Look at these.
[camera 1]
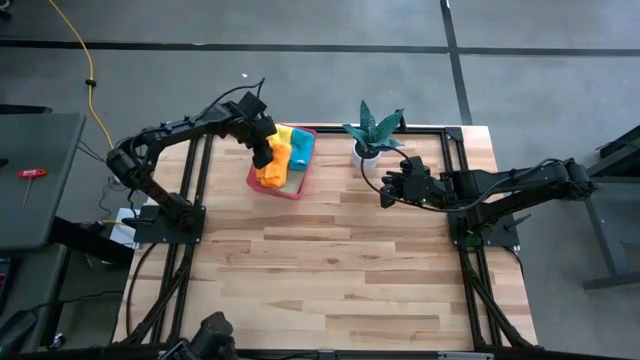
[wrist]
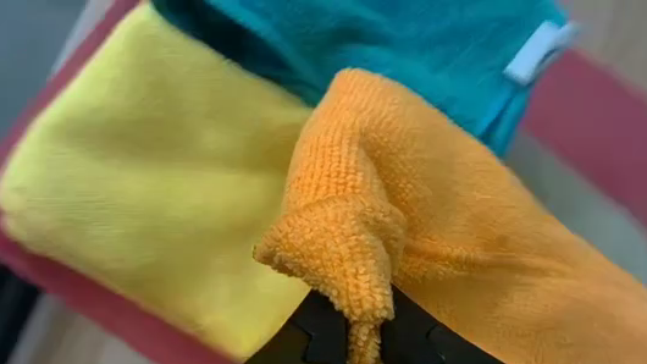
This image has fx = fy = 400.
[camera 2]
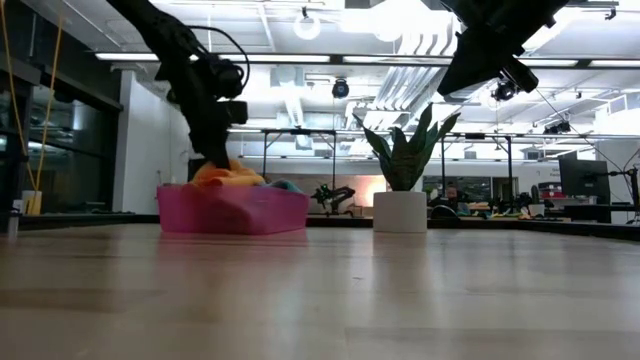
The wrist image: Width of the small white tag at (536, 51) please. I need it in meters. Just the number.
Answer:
0.013
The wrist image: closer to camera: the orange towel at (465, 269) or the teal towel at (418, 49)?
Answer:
orange towel
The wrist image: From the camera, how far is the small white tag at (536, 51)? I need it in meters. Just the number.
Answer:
0.155
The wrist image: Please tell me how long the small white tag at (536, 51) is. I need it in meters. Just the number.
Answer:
0.030
